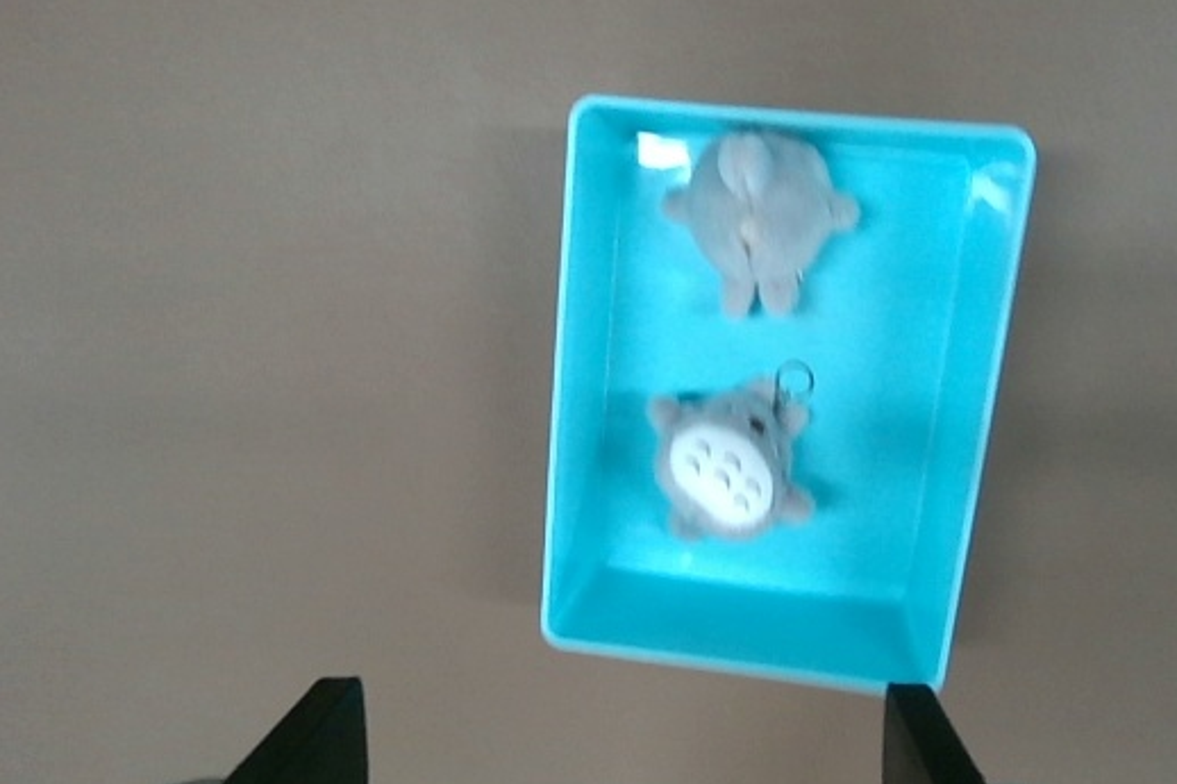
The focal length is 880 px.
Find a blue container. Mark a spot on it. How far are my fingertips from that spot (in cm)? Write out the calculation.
Where the fingertips would meet: pixel (624, 733), depth ≈ 16.4 cm
Blue container: pixel (841, 601), depth ≈ 61.2 cm
Forward = object depth - fingertip depth = 61.2 - 16.4 = 44.8 cm
Right of the fingertips ≈ 12.3 cm
Down from the fingertips ≈ 7.7 cm
Total distance = √(forward² + right² + down²) = √(44.8² + 12.3² + 7.7²) = 47.1 cm
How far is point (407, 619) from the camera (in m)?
0.656
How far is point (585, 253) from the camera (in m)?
0.520
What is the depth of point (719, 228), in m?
0.501
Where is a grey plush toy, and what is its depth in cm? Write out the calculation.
Location: (725, 448)
Edge pixels: (726, 393), (743, 538)
Size in pixels = √((743 - 726)² + (538 - 393)²) = 146 px
Actual size ≈ 9.2 cm
Depth = focal length · actual size / size in pixels = 880 · 9.2 / 146 = 55.5 cm
